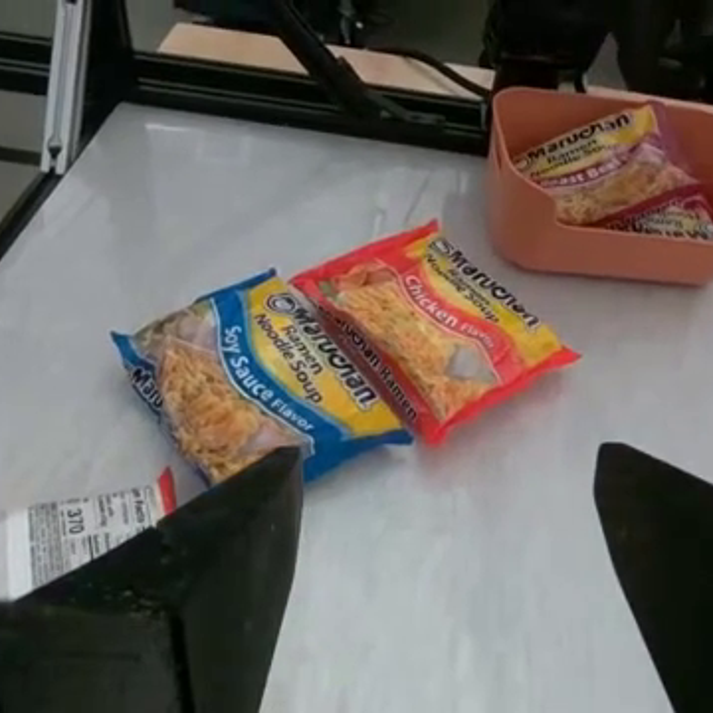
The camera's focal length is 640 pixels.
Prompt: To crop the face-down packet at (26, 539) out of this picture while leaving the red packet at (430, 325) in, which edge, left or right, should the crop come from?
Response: Left

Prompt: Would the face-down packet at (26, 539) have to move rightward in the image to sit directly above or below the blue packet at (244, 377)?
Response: Yes

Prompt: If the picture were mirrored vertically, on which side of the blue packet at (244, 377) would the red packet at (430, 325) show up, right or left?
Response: Right

